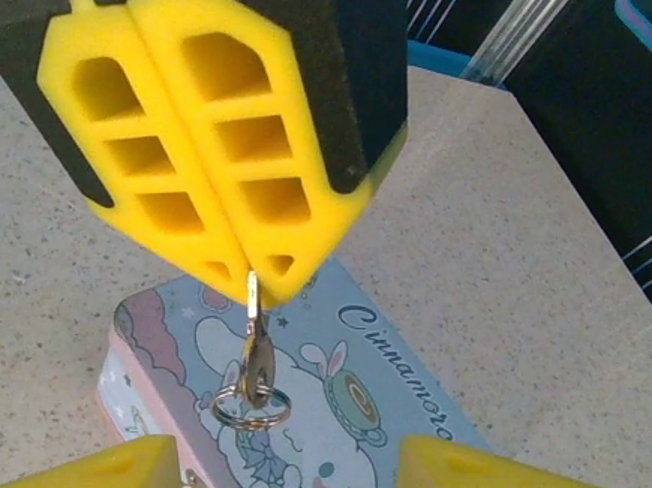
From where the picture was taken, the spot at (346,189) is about 8.5 cm away.
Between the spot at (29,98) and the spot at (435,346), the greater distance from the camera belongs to the spot at (435,346).
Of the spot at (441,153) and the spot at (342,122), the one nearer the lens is the spot at (342,122).
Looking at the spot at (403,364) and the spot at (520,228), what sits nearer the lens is the spot at (403,364).
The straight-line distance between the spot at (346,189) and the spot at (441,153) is 53.6 cm.
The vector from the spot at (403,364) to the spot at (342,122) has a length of 23.5 cm.
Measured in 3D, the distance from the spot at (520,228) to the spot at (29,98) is 54.3 cm.
